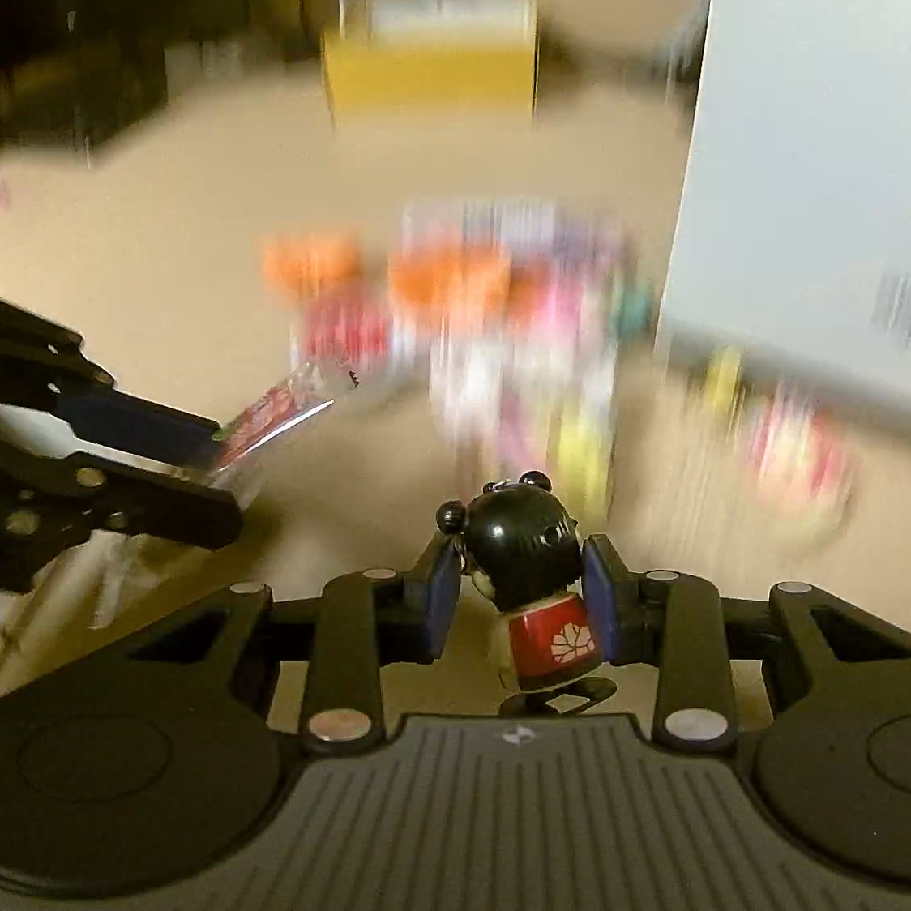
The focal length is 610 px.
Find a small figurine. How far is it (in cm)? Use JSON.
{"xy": [517, 532], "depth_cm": 12.3}
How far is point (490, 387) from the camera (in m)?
0.250
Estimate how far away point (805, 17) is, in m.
0.148
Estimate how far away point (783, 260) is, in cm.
21.9
